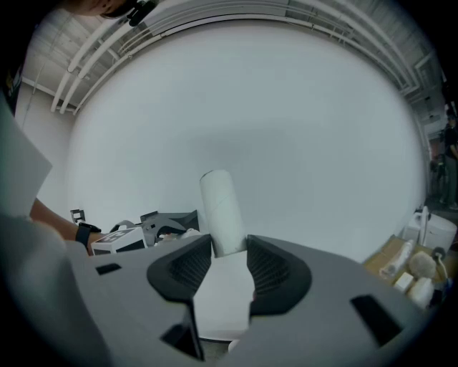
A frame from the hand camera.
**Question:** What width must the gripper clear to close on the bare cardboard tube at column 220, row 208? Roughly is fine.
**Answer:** about 38 millimetres

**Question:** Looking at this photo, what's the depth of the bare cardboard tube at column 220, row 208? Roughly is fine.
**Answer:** about 113 millimetres

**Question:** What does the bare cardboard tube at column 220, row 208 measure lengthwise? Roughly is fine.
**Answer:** about 94 millimetres

